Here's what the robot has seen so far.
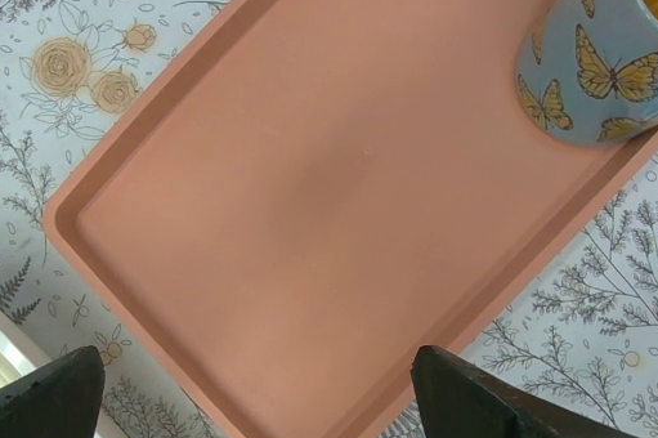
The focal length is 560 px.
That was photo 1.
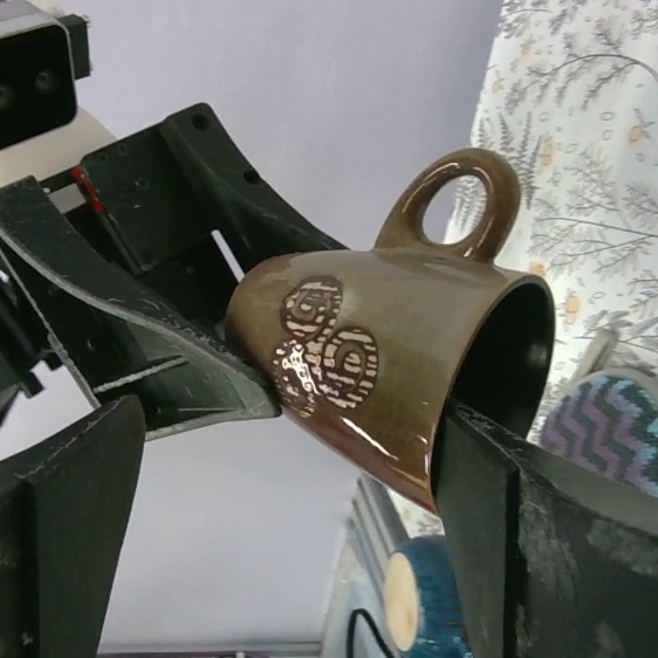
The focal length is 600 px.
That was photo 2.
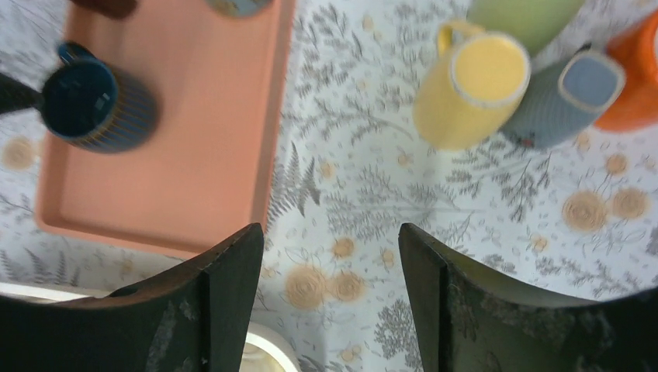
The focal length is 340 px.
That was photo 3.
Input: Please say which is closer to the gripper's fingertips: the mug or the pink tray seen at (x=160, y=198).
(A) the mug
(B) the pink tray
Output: (A)
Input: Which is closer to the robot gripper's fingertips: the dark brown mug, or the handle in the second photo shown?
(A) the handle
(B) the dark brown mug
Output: (B)
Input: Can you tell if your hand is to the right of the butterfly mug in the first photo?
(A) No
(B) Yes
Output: (A)
